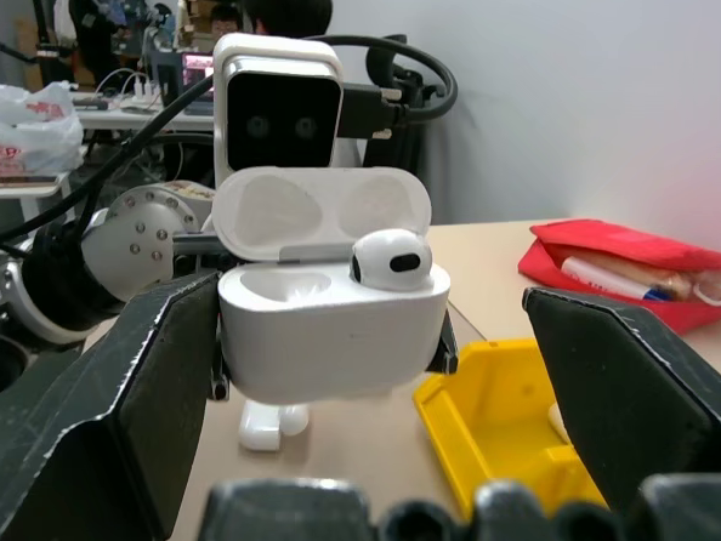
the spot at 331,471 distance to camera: 12.6 inches
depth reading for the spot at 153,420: 2.4 inches
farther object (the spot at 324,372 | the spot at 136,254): The spot at 136,254
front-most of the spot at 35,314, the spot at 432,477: The spot at 35,314
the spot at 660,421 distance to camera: 2.5 inches
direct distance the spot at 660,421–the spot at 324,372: 2.5 inches
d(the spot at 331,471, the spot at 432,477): 2.7 inches
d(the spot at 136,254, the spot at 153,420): 8.0 inches
